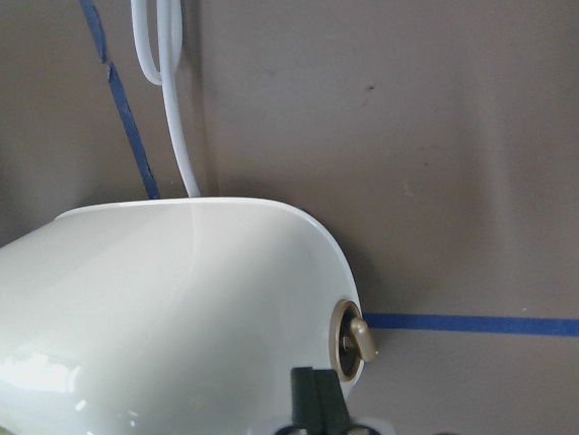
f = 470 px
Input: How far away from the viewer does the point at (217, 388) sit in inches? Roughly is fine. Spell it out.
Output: six inches
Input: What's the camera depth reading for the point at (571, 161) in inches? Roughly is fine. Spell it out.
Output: eight inches
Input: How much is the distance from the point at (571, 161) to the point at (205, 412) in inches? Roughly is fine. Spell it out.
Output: seven inches
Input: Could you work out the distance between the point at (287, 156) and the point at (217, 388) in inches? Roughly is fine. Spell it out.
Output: five inches
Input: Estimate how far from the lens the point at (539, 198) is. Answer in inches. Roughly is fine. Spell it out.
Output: eight inches
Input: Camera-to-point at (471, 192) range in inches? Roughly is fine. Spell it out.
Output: nine inches
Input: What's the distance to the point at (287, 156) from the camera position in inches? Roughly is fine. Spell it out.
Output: ten inches
